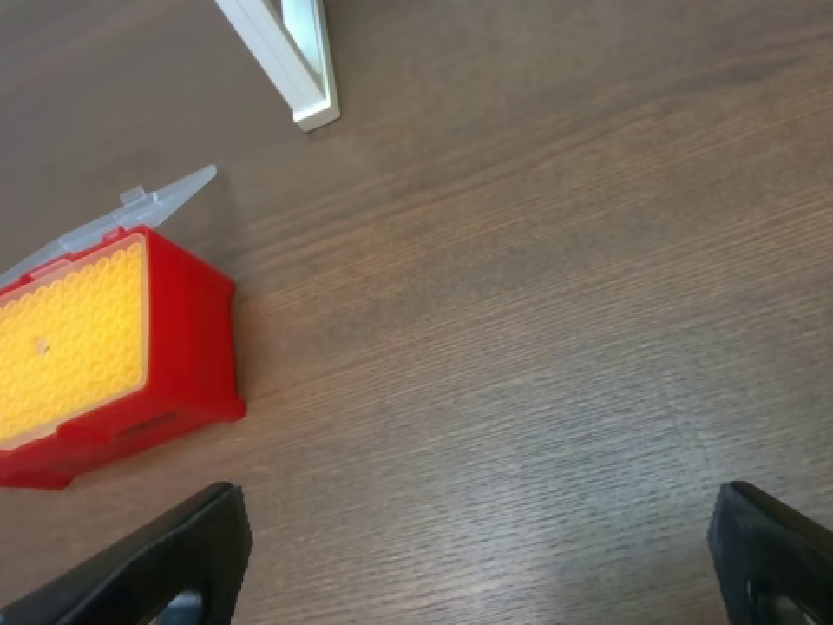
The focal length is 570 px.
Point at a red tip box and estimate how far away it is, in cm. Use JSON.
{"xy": [73, 363], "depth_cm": 24.7}
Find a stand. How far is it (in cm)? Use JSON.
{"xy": [292, 61], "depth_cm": 30.8}
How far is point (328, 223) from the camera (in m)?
0.308
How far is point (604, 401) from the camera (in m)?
0.231
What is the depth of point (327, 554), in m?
0.241
